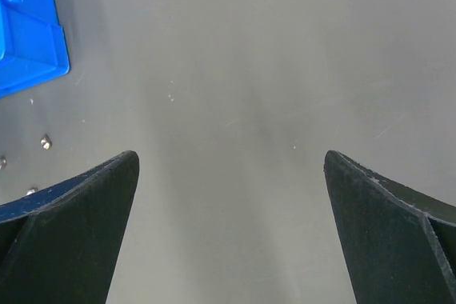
* **forward distance from the jaw tips along the approach axis to the blue tray at (24,43) (millimeters):** 164
* **the blue tray at (24,43) left/right of gripper:** left
